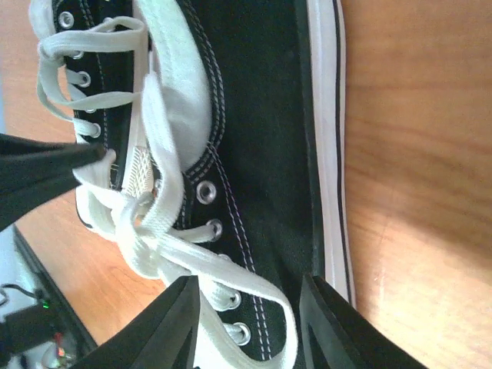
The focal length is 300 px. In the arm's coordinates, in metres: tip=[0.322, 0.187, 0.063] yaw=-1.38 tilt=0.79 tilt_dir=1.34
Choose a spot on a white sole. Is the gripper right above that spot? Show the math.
White sole: pixel (324, 13)
Where the gripper would land: (294, 267)
Gap right in the image ≈ 0.004 m
Gap up in the image ≈ 0.091 m
Image right, in the arm's axes = (cos(yaw), sin(yaw)) = (cos(-1.38), sin(-1.38)) = (0.190, -0.982)
Image up, in the arm's axes = (-sin(yaw), cos(yaw)) = (0.982, 0.190)
Move = gap right × image right + gap up × image up = 0.004 × (0.190, -0.982) + 0.091 × (0.982, 0.190) = (0.090, 0.013) m
New position = tip + move = (0.322, 0.187) + (0.090, 0.013) = (0.412, 0.200) m
Length of the move = √(0.090² + 0.013²) = 0.091 m
Lined up (within 0.02 m)? 0.091 ≥ 0.02, so no
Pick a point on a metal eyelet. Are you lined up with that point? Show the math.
Metal eyelet: pixel (205, 188)
Where the gripper would land: (294, 267)
Gap right in the image ≈ -0.034 m
Gap up in the image ≈ 0.027 m
Image right, in the arm's axes = (cos(yaw), sin(yaw)) = (cos(-1.38), sin(-1.38)) = (0.190, -0.982)
Image up, in the arm's axes = (-sin(yaw), cos(yaw)) = (0.982, 0.190)
Move = gap right × image right + gap up × image up = -0.034 × (0.190, -0.982) + 0.027 × (0.982, 0.190) = (0.020, 0.039) m
New position = tip + move = (0.322, 0.187) + (0.020, 0.039) = (0.342, 0.226) m
Length of the move = √(0.020² + 0.039²) = 0.044 m
Lined up (within 0.02 m)? 0.044 ≥ 0.02, so no
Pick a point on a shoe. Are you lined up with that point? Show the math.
Shoe: pixel (96, 38)
Where the gripper would land: (294, 267)
Gap right in the image ≈ -0.108 m
Gap up in the image ≈ 0.098 m
Image right, in the arm's axes = (cos(yaw), sin(yaw)) = (cos(-1.38), sin(-1.38)) = (0.190, -0.982)
Image up, in the arm's axes = (-sin(yaw), cos(yaw)) = (0.982, 0.190)
Move = gap right × image right + gap up × image up = -0.108 × (0.190, -0.982) + 0.098 × (0.982, 0.190) = (0.076, 0.125) m
New position = tip + move = (0.322, 0.187) + (0.076, 0.125) = (0.398, 0.312) m
Length of the move = √(0.076² + 0.125²) = 0.146 m
Lined up (within 0.02 m)? 0.146 ≥ 0.02, so no
